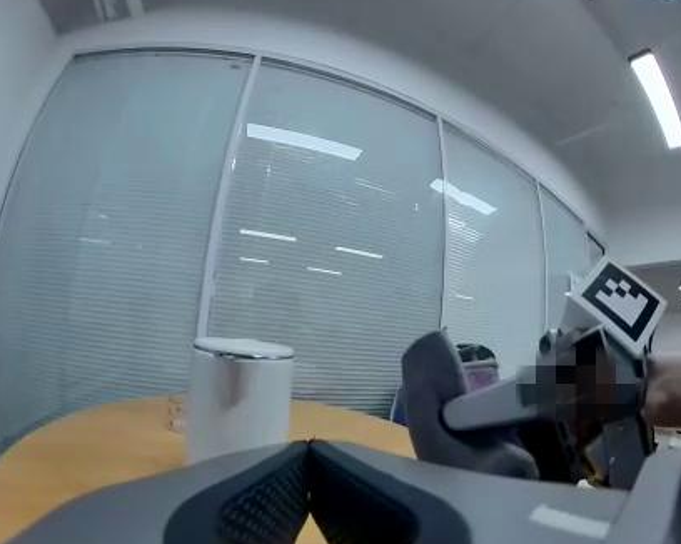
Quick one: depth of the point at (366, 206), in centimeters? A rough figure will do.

roughly 118 centimeters

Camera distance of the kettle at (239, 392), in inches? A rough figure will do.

roughly 9 inches

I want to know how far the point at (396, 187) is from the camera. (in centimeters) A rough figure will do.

roughly 126 centimeters

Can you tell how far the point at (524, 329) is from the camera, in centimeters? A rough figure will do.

roughly 149 centimeters

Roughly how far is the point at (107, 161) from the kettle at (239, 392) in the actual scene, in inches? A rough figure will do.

roughly 48 inches

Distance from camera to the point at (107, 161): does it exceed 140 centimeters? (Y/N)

N

